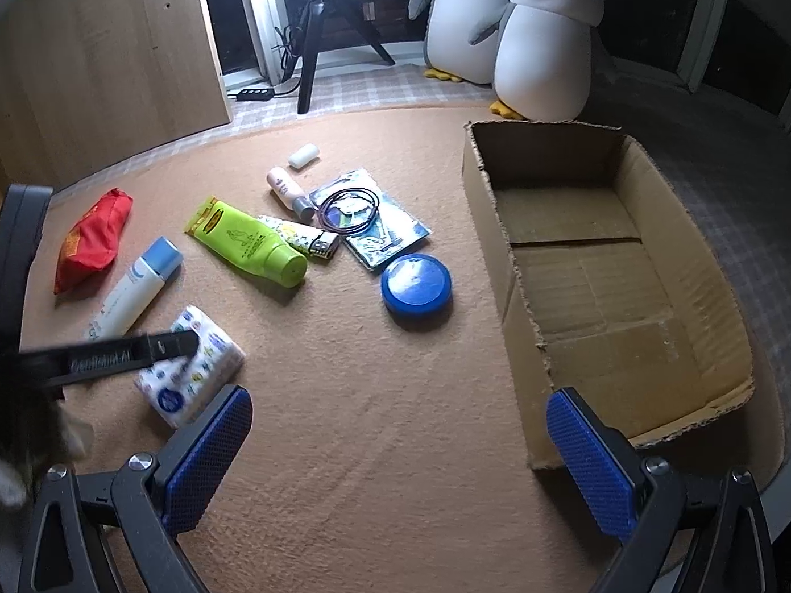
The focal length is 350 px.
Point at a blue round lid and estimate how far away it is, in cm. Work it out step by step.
Pixel: (416, 283)
Edges: (381, 284), (451, 284)
Apparent span = 451 - 381 = 70 px
True span ≈ 4.9 cm
Depth = focal length * true span / apparent span = 350 * 4.9 / 70 = 24.5 cm
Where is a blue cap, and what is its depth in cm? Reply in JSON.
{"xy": [163, 255], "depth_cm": 26.0}
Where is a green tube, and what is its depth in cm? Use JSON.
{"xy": [226, 229], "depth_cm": 28.7}
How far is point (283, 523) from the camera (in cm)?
17.3
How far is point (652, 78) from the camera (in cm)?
52.6
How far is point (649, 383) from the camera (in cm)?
20.0
